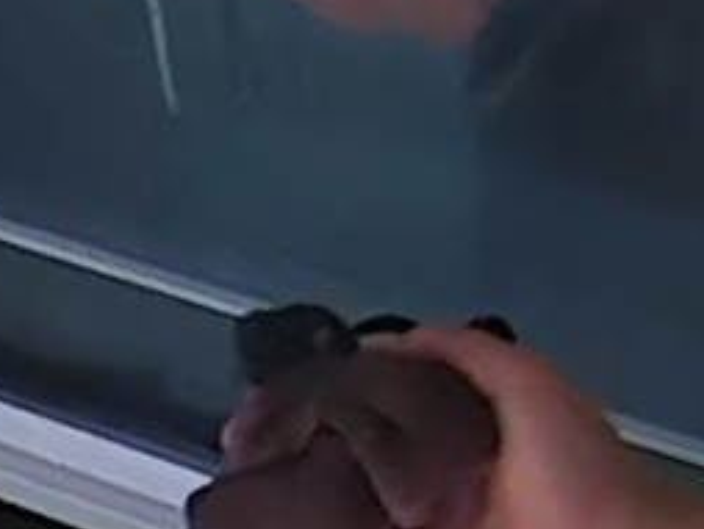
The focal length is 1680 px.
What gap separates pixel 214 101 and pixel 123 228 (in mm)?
340

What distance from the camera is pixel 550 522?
524 millimetres

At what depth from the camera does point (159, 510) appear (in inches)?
68.26

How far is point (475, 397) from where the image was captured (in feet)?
1.765

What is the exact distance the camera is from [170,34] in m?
1.590

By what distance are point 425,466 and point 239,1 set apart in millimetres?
1025

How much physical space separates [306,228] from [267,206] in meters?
0.061

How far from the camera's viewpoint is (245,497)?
0.536m

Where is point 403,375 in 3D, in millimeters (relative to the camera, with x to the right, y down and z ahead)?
(16, 35, 539)

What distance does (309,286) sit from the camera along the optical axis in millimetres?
2033

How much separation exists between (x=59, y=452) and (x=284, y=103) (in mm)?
437

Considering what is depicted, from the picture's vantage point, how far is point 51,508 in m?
1.777

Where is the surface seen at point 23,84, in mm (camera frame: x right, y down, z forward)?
(-348, -191, 1760)

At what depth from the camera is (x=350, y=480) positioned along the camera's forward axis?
1.769 ft

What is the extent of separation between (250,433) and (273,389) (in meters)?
0.016

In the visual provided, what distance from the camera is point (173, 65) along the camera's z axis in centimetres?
163.4

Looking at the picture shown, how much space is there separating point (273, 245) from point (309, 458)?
1.441 m

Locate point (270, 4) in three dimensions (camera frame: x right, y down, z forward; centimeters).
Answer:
(-7.3, -23.2, 149.6)
